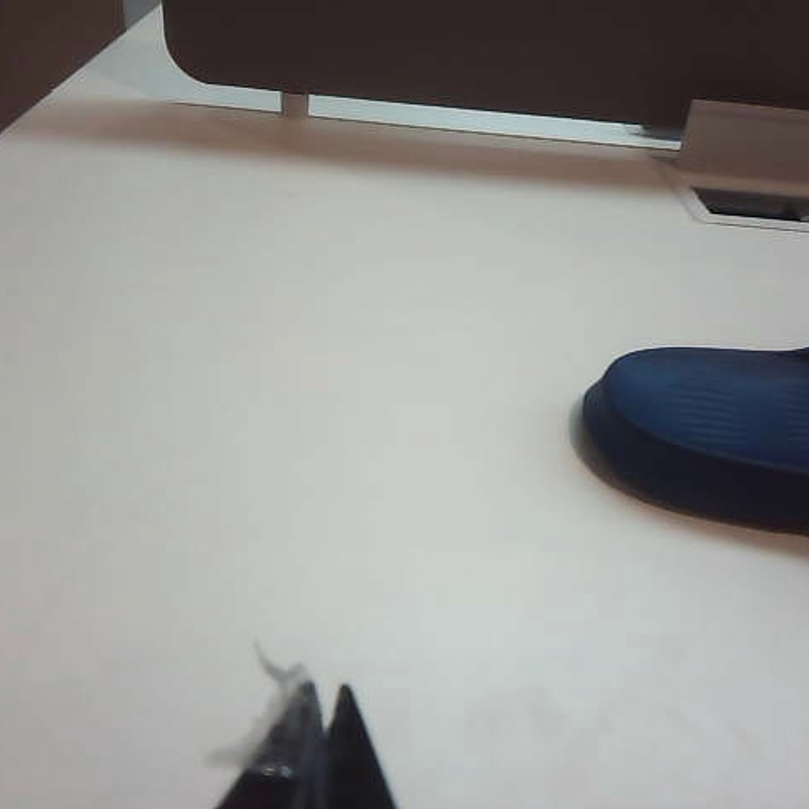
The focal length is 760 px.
The approach depth from the fingertips to the flat slipper near x=762, y=440 is about 191 millimeters.
To center on the flat slipper near x=762, y=440, the arm must translate right.
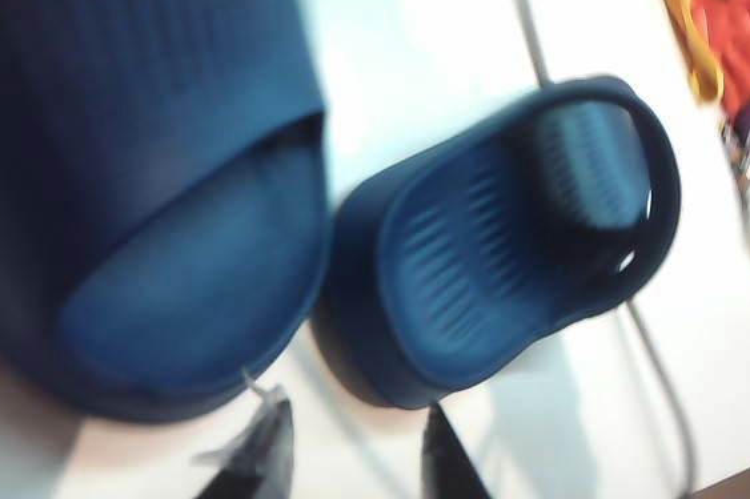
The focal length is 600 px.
The approach depth from the fingertips to the rougher ridged footbed is about 141 millimeters.
To center on the rougher ridged footbed, the arm must translate right.
